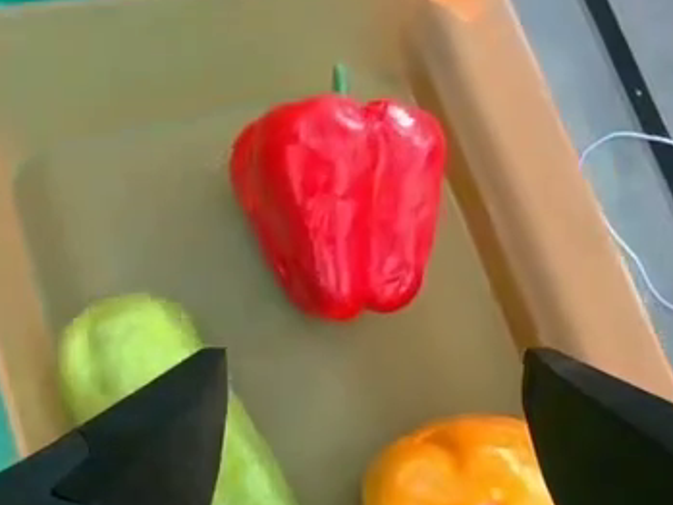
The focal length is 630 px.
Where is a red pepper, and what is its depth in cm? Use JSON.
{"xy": [340, 203], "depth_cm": 19.1}
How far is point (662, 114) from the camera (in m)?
1.507
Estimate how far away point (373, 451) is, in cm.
23.3
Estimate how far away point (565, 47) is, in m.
1.473
